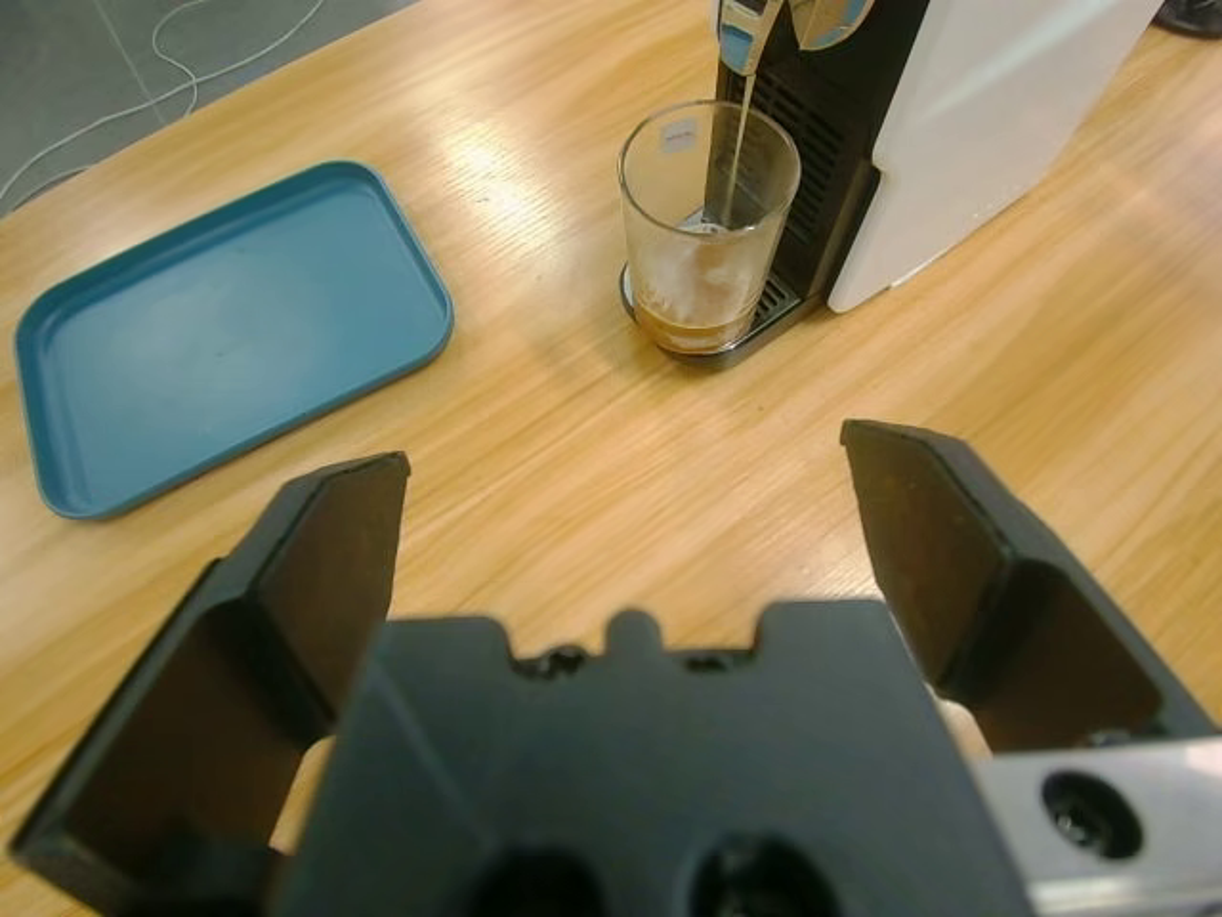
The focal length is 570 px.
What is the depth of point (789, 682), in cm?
5.1
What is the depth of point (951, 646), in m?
0.08
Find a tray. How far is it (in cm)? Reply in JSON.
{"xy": [220, 335], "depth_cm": 33.2}
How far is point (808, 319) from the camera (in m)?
0.33
